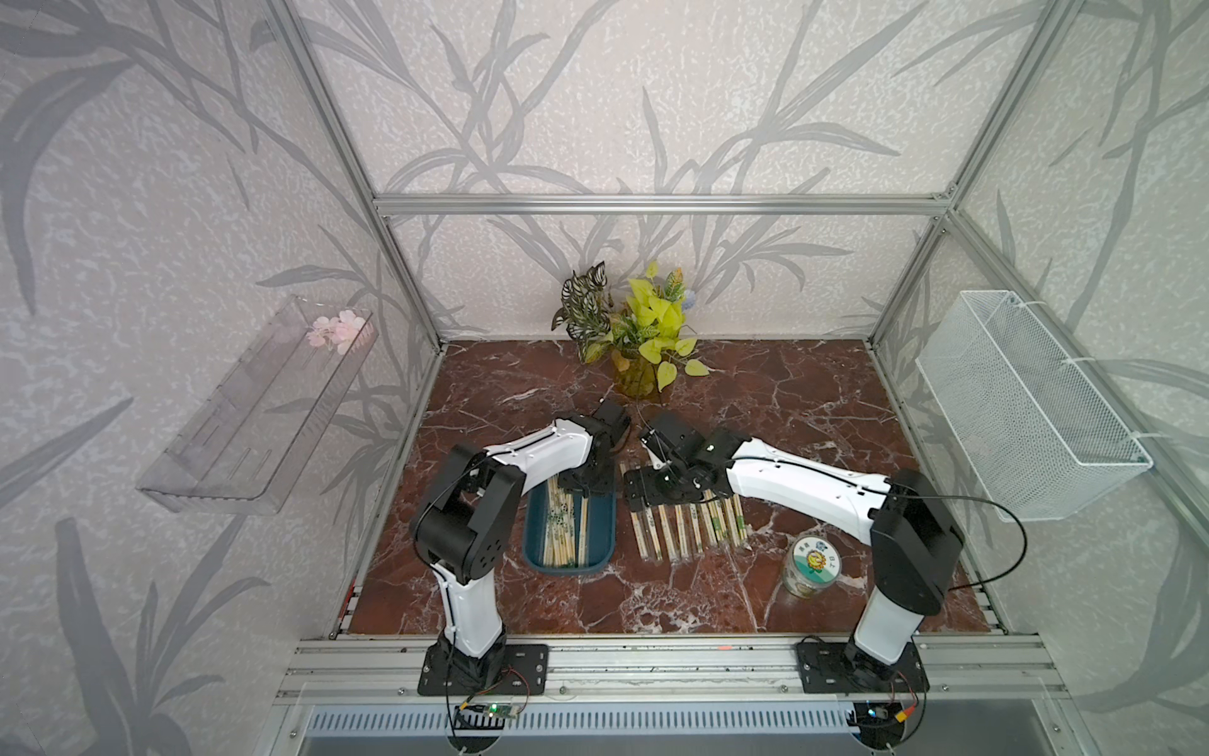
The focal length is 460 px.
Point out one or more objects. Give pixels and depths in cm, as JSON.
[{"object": "artificial green potted plant", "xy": [641, 336], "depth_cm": 92.9}, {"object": "aluminium front rail", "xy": [752, 671], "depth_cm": 76.1}, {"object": "pink artificial flower", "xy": [348, 333], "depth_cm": 77.0}]
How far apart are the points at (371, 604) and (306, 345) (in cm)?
46.6
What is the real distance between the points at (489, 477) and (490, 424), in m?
0.551
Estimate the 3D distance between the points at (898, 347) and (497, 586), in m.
1.093
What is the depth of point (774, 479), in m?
0.550
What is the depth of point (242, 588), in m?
0.673
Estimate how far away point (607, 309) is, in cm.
104.4
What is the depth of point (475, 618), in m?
0.580
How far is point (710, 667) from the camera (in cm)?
76.6
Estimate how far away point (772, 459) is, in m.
0.567
